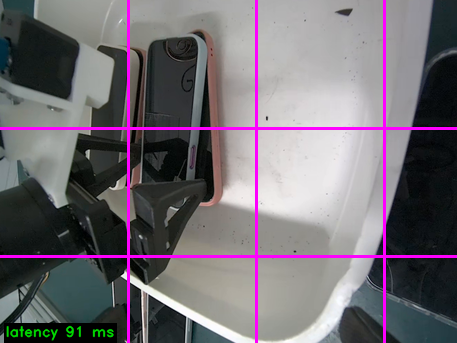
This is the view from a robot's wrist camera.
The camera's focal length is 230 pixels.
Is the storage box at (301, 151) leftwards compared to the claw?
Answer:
no
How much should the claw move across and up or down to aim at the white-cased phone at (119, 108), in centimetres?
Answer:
left by 12.1 cm, up by 5.0 cm
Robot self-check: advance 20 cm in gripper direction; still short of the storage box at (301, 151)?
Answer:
no
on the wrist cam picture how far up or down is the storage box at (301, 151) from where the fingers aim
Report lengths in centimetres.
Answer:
up by 3.0 cm
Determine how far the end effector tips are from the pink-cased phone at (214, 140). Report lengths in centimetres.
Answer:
15.3 cm
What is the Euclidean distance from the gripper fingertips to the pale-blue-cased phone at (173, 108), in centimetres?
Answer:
18.1 cm
